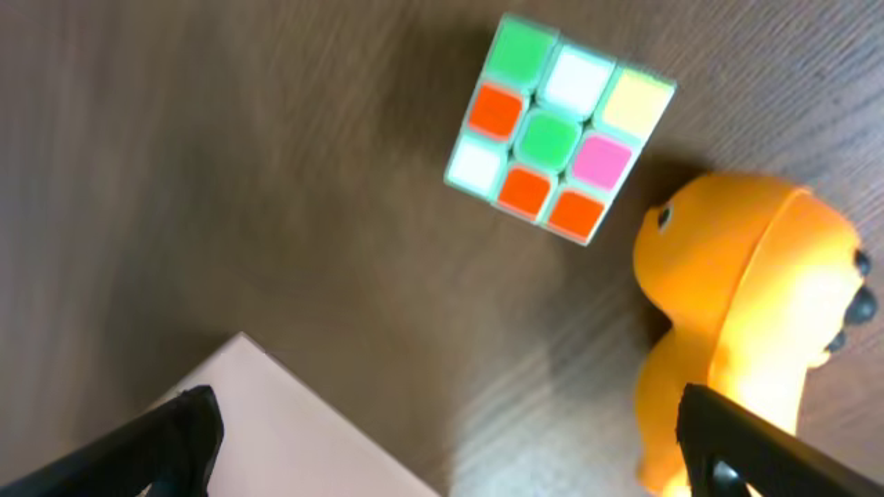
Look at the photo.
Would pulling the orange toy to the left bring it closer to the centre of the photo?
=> yes
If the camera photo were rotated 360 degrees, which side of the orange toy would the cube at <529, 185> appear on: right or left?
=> left
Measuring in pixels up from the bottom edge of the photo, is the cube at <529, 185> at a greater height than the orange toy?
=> yes
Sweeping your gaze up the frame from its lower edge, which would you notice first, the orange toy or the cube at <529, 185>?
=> the orange toy
